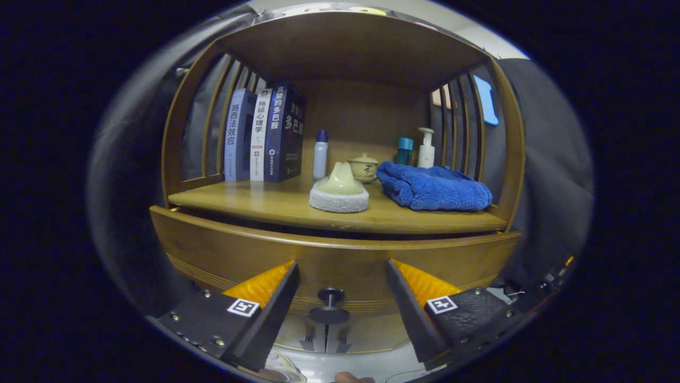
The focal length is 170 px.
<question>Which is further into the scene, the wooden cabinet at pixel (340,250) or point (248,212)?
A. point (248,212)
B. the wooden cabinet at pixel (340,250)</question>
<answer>A. point (248,212)</answer>
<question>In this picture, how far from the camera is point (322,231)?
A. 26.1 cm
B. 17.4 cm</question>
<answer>B. 17.4 cm</answer>
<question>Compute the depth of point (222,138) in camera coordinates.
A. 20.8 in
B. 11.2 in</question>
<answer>B. 11.2 in</answer>
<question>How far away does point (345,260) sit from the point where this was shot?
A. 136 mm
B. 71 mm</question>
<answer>A. 136 mm</answer>
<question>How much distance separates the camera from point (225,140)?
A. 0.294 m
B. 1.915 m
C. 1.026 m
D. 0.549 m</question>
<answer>A. 0.294 m</answer>
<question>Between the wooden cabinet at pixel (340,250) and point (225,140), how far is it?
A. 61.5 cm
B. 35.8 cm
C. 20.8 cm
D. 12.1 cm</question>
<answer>B. 35.8 cm</answer>
